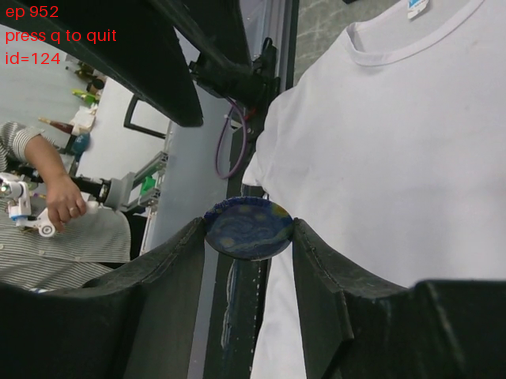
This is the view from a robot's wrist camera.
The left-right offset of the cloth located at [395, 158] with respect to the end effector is 14.6 centimetres to the right.
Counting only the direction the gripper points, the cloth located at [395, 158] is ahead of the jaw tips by 15.0 centimetres.
